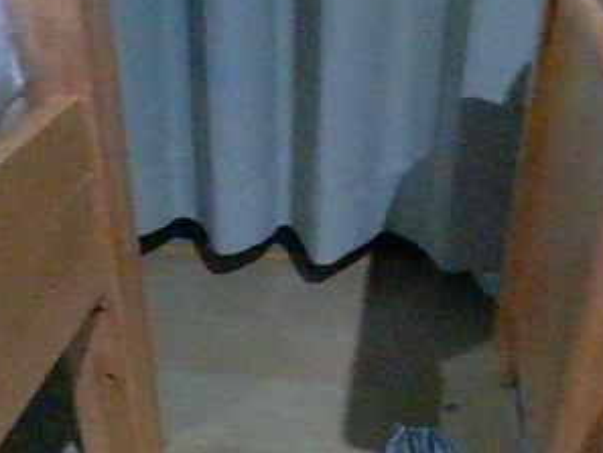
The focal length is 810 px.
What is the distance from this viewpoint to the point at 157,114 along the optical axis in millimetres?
1077

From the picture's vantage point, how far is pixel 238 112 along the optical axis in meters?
1.012

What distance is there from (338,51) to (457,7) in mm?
145

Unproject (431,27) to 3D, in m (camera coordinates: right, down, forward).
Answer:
(0.154, -0.233, 0.968)

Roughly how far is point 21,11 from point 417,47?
0.534 m

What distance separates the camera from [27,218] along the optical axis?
51.3cm

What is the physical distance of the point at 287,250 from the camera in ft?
3.857

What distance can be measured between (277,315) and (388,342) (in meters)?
0.149

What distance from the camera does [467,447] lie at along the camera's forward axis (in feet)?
2.629

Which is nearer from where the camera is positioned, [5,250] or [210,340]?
[5,250]

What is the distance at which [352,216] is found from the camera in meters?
1.073

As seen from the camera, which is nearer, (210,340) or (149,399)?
(149,399)

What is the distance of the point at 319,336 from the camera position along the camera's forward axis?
0.983m

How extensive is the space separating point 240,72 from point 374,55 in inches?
6.31

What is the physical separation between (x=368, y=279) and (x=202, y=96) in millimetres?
325

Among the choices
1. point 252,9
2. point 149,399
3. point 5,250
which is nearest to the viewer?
point 5,250

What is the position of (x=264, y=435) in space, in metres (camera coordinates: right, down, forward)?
(-0.038, 0.216, 0.826)

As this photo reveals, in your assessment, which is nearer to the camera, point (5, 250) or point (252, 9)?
point (5, 250)

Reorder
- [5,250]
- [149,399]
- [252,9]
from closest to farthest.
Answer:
[5,250], [149,399], [252,9]

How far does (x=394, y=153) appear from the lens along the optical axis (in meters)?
1.048

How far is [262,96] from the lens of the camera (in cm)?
102.2

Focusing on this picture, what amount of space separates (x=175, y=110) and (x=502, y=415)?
576 mm

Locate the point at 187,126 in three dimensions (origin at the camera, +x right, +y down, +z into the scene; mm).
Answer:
(-152, -133, 1114)
